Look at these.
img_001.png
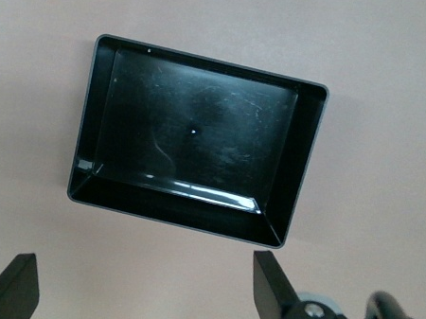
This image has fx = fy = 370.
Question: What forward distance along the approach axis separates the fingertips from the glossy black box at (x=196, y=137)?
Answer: About 442 millimetres.

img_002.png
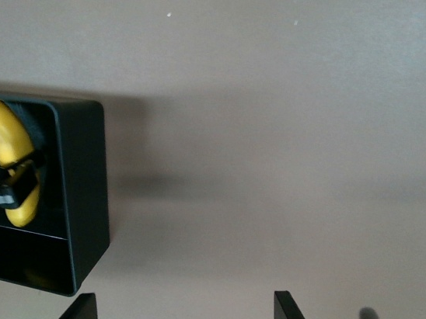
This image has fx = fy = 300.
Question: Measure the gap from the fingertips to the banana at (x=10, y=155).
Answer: About 313 millimetres.

